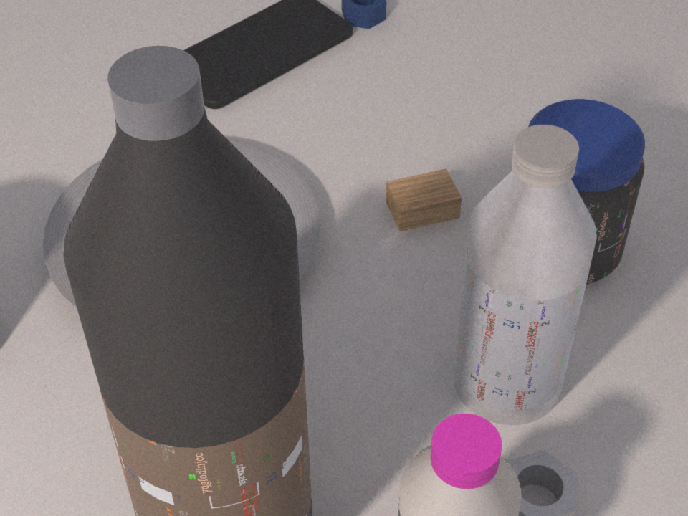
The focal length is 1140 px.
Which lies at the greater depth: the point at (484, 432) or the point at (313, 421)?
The point at (313, 421)
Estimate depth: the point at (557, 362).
0.62 m
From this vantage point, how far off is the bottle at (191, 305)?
0.40 m
